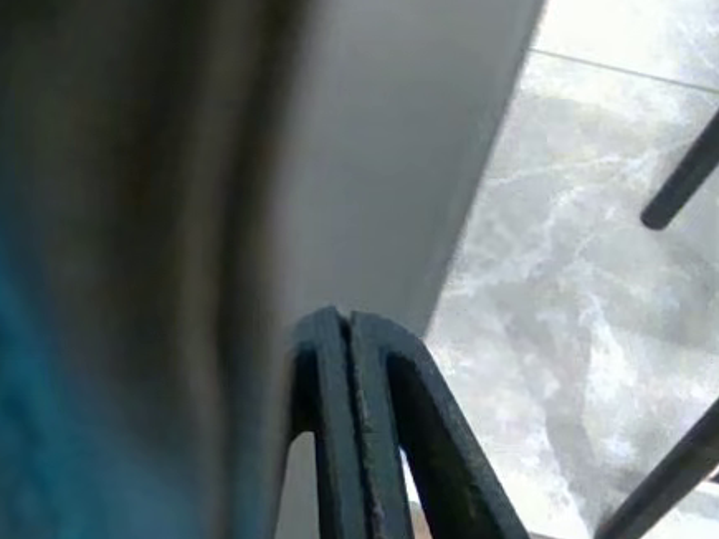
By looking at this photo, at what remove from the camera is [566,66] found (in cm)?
125.7

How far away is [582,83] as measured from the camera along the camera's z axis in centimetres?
124.5

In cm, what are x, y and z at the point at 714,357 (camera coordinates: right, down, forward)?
(32.9, 8.4, 102.4)

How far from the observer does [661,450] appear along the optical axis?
948 mm

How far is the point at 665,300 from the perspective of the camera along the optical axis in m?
1.06

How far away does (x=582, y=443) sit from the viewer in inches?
36.84

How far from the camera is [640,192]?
3.765ft

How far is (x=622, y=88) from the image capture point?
124.8cm

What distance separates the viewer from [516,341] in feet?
3.26

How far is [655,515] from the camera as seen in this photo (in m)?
0.83
